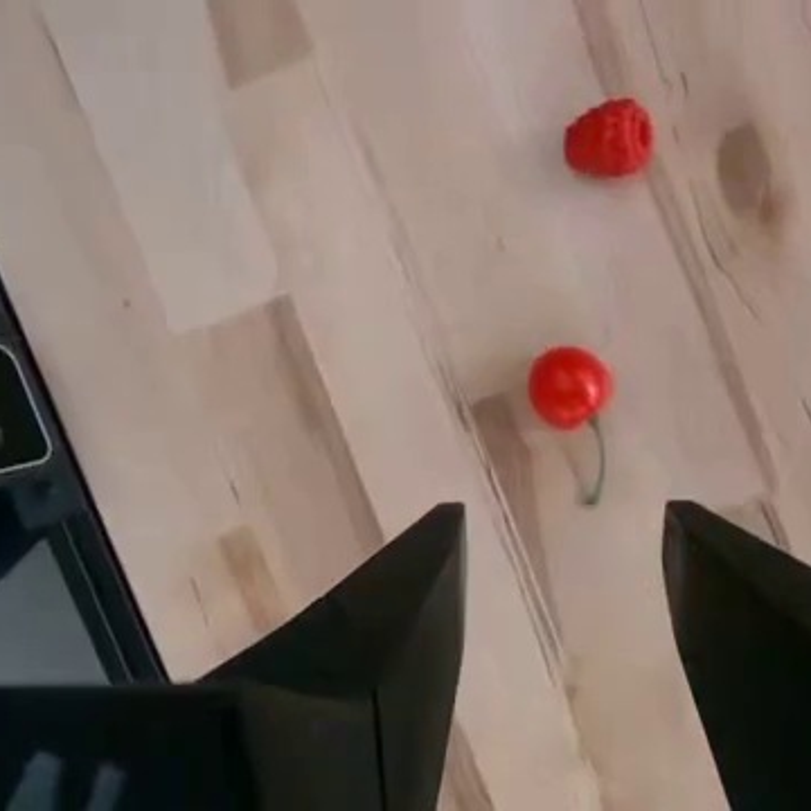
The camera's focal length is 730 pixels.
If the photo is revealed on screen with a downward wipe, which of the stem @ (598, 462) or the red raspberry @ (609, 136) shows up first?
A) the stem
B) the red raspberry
B
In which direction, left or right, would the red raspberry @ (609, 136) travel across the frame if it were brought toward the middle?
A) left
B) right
A
